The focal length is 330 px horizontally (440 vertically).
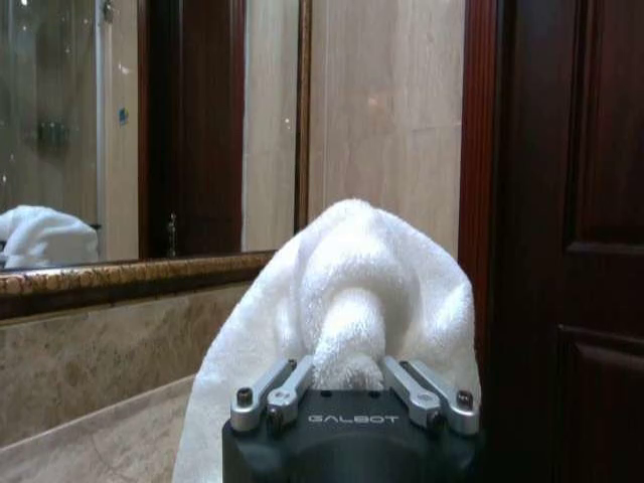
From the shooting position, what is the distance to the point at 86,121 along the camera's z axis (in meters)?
1.556

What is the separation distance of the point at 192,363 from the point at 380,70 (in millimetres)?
665

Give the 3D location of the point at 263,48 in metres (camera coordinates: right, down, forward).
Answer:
(-0.200, -0.457, 1.026)

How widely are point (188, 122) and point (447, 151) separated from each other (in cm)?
106.8

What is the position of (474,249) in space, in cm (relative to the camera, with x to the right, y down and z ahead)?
(30.6, 1.0, 67.5)

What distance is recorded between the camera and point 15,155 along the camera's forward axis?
1.869 metres

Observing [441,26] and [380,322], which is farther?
[441,26]

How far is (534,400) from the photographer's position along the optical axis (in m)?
0.705

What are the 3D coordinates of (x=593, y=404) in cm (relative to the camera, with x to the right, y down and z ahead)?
(53.2, 24.2, 65.0)

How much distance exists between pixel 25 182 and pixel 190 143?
1.320 m

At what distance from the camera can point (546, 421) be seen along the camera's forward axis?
2.277ft

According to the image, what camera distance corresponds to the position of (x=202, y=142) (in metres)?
1.291

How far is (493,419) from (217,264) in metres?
0.639

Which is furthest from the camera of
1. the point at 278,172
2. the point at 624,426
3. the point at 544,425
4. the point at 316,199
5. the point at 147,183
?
the point at 147,183

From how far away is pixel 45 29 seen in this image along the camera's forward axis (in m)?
1.817

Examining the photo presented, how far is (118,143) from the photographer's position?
1576 mm

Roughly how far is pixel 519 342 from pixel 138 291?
0.765 metres

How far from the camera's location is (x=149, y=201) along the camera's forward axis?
1435 mm

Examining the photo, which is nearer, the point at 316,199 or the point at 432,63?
the point at 432,63

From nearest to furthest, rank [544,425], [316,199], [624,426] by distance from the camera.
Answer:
[624,426] < [544,425] < [316,199]

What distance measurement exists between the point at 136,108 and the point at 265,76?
2.731 ft

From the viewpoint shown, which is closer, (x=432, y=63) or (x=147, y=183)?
(x=432, y=63)

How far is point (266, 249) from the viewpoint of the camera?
1.009 metres
